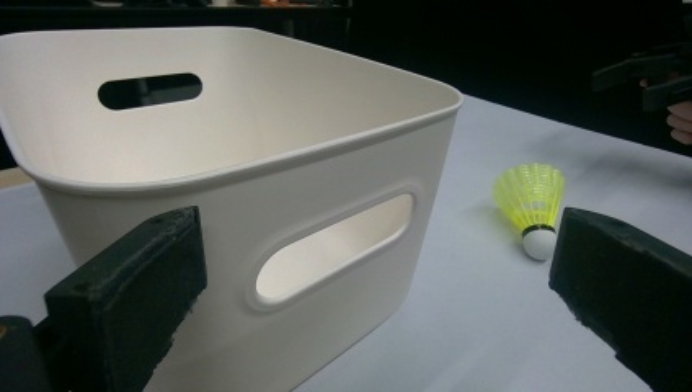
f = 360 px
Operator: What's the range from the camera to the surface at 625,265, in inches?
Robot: 2.7 inches
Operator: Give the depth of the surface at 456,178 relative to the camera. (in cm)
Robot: 42.4 centimetres
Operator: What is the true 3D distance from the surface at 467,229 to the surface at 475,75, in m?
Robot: 0.525 metres
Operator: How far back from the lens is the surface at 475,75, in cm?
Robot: 74.9 centimetres
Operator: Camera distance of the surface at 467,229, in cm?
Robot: 33.8 centimetres
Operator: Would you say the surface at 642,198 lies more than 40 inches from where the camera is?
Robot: No
